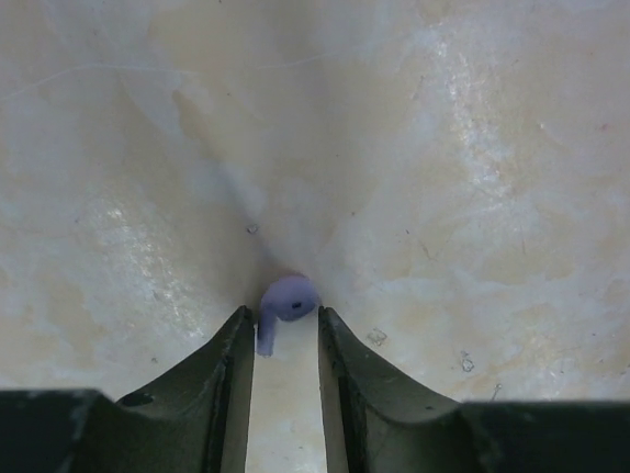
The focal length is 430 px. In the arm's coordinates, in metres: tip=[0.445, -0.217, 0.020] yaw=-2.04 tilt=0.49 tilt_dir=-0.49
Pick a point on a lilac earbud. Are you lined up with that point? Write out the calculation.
Lilac earbud: pixel (290, 299)
Where the gripper would land: (287, 319)
Offset right in the image: about 0.001 m
Offset up in the image: about 0.009 m
Image right, in the arm's axes = (cos(yaw), sin(yaw)) = (cos(-2.04), sin(-2.04)) = (-0.452, -0.892)
Image up, in the arm's axes = (-sin(yaw), cos(yaw)) = (0.892, -0.452)
Move = offset right * image right + offset up * image up = 0.001 * (-0.452, -0.892) + 0.009 * (0.892, -0.452) = (0.008, -0.005) m
New position = tip + move = (0.445, -0.217) + (0.008, -0.005) = (0.453, -0.222) m
Length of the move = sqrt(0.008^2 + (-0.005)^2) = 0.009 m
Lined up (within 0.02 m)? 0.009 < 0.02, so yes
